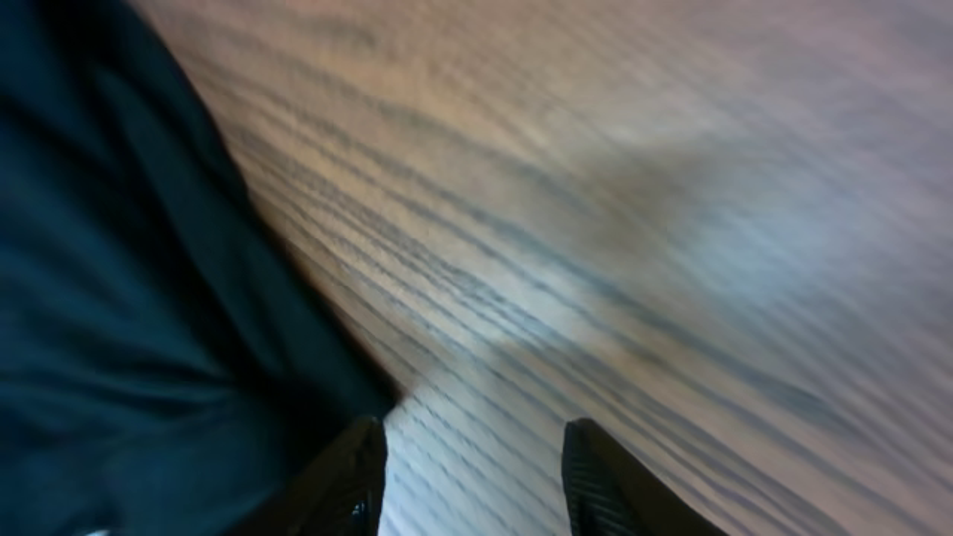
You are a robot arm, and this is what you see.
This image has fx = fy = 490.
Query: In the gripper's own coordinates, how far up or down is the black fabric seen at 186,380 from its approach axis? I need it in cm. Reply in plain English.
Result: Shift 3.2 cm down.
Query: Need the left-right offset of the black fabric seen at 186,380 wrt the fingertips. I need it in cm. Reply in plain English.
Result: Something like 9.7 cm left.
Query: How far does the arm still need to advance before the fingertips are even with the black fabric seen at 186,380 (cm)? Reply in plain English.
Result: Roughly 6.0 cm.
